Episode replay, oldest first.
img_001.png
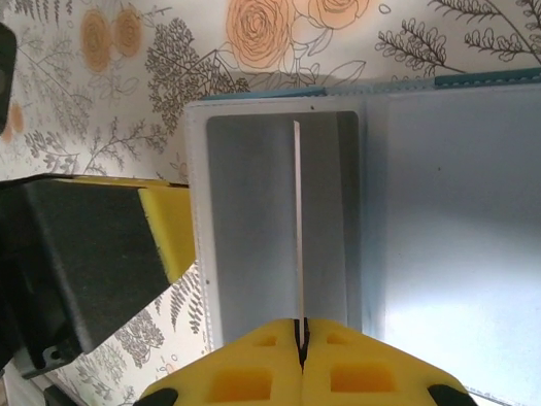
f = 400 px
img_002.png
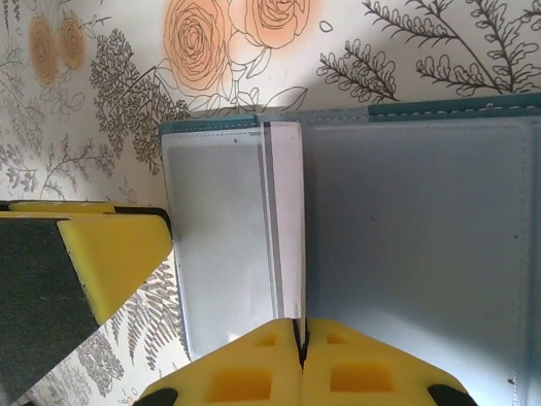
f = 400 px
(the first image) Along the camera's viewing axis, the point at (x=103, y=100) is 27.1 cm out.
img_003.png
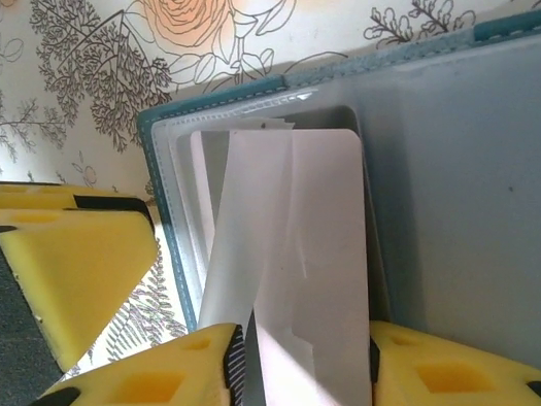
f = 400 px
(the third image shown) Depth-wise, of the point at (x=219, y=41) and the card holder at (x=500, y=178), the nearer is the card holder at (x=500, y=178).
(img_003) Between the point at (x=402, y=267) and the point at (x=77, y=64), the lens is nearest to the point at (x=402, y=267).
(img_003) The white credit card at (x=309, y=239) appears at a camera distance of 8.2 cm.
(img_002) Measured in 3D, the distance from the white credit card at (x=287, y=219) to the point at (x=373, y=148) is 4.0 cm.
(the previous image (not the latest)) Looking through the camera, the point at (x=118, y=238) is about 13.9 cm away.
